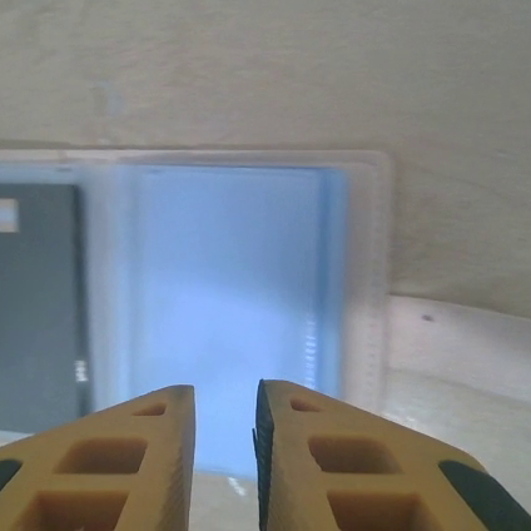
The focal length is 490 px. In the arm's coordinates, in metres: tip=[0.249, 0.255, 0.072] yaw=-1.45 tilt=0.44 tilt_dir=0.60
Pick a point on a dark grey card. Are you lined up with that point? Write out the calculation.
Dark grey card: at (8, 237)
Spot straight below the gripper: (271, 324)
Gap right in the image: about -0.092 m
Gap up in the image: about 0.024 m
Image right, in the arm's axes = (cos(yaw), sin(yaw)) = (cos(-1.45), sin(-1.45)) = (0.121, -0.993)
Image up, in the arm's axes = (-sin(yaw), cos(yaw)) = (0.993, 0.121)
Move = gap right * image right + gap up * image up = -0.092 * (0.121, -0.993) + 0.024 * (0.993, 0.121) = (0.013, 0.094) m
Target = tip + move = (0.249, 0.255) + (0.013, 0.094) = (0.262, 0.349) m
Length of the move = sqrt(0.013^2 + 0.094^2) = 0.095 m
Lined up (within 0.02 m)? 0.095 >= 0.02, so no
